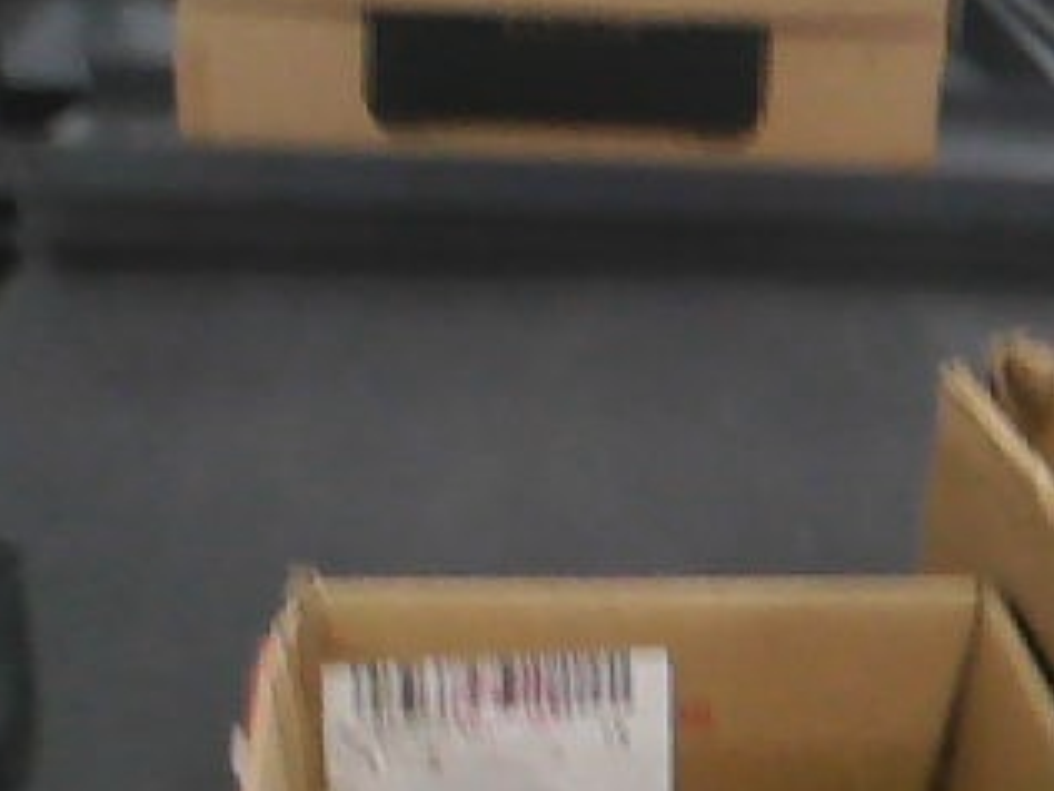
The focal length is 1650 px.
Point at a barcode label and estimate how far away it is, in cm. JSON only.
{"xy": [521, 752], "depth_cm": 45.6}
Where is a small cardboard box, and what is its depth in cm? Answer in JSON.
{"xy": [825, 779], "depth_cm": 47.4}
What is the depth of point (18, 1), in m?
1.409
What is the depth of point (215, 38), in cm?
93.5
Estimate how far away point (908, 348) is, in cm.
88.3
